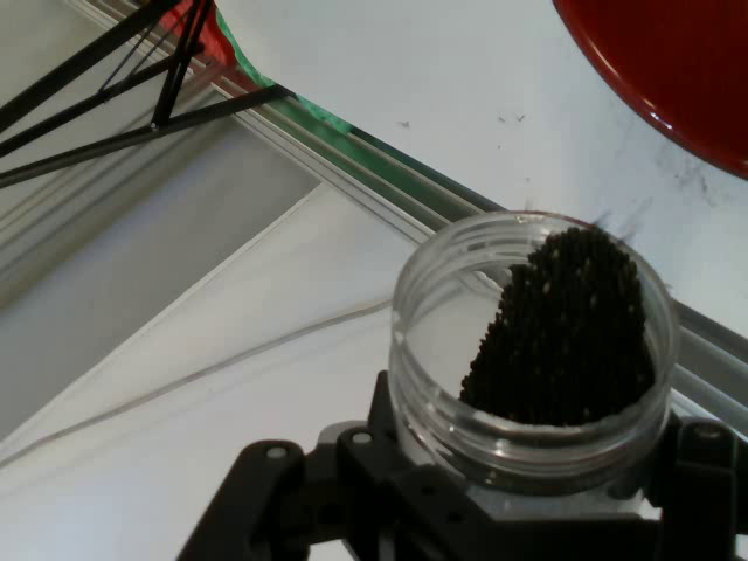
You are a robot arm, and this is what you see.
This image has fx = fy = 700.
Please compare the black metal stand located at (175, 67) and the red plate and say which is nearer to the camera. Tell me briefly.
I'd say the red plate.
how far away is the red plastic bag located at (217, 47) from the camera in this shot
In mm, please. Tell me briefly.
Its depth is about 1036 millimetres.
